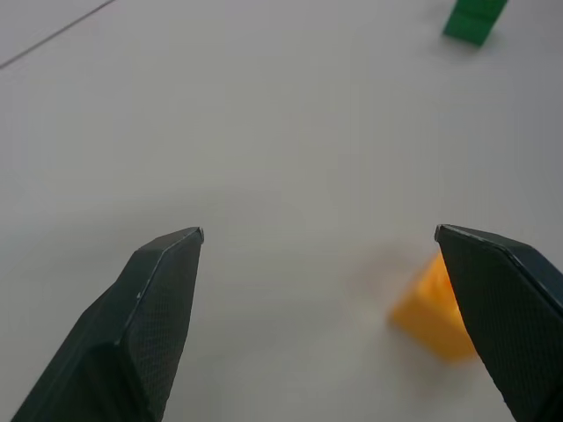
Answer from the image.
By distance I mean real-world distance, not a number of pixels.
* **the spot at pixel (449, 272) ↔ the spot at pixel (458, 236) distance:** 0.011 m
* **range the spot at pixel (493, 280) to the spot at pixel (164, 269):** 0.070 m
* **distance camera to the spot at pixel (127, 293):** 0.063 m
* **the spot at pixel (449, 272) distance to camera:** 0.093 m
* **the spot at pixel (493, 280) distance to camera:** 0.074 m
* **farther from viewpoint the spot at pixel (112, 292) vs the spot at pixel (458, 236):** The spot at pixel (458, 236)
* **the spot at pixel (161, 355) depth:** 0.067 m
